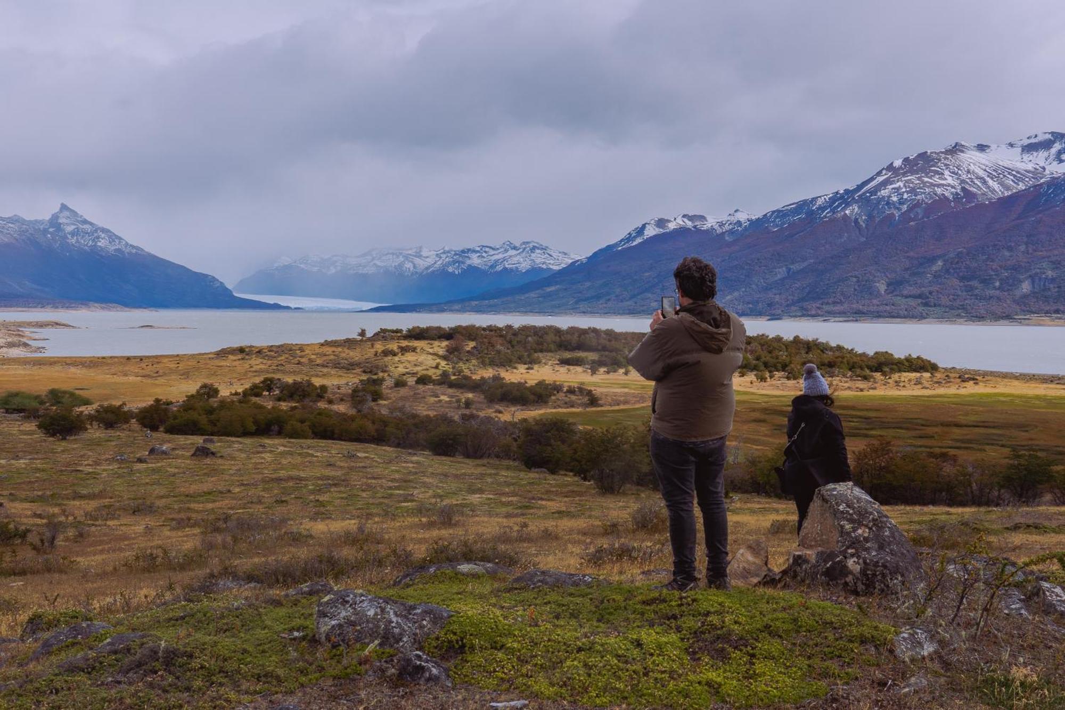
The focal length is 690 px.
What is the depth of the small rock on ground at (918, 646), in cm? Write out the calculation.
Edge pixels: (893, 644), (938, 645)
Physical span ~ 25.9 cm
Span in pixels = sqrt((938 - 893)**2 + (645 - 644)**2) = 45 px
Depth = focal length * physical span / span in pixels = 690 * 25.9 / 45 = 397.1 cm
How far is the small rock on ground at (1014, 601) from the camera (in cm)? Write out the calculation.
Edge pixels: (999, 603), (1026, 603)
Physical span ~ 20.2 cm
Span in pixels = 1026 - 999 = 27 px
Depth = focal length * physical span / span in pixels = 690 * 20.2 / 27 = 516.2 cm
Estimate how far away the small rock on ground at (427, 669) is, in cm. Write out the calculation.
Edge pixels: (396, 672), (451, 679)
Physical span ~ 30.2 cm
Span in pixels = sqrt((451 - 396)**2 + (679 - 672)**2) = 55 px
Depth = focal length * physical span / span in pixels = 690 * 30.2 / 55 = 378.9 cm
